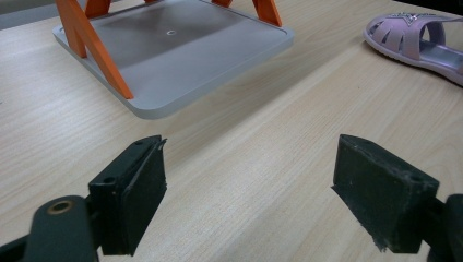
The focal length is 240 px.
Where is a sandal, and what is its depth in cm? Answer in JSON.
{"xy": [394, 31], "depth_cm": 28.5}
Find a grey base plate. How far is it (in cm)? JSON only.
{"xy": [182, 44], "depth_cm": 30.3}
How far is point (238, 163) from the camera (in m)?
0.18
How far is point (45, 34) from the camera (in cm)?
34.0
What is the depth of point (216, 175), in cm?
17.3
